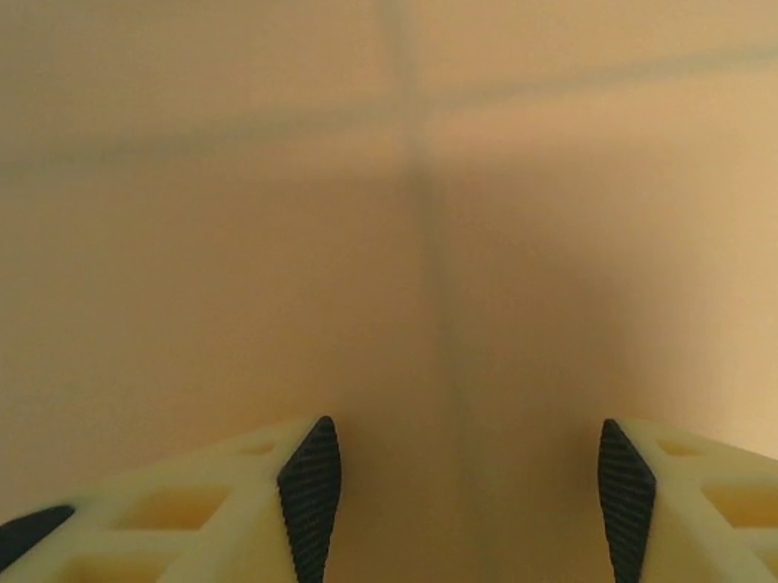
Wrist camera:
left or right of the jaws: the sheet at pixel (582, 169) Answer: right
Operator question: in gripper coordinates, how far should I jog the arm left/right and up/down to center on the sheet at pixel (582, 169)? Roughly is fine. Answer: 19 millimetres right / 37 millimetres up
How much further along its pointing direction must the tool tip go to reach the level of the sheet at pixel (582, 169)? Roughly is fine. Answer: about 27 millimetres
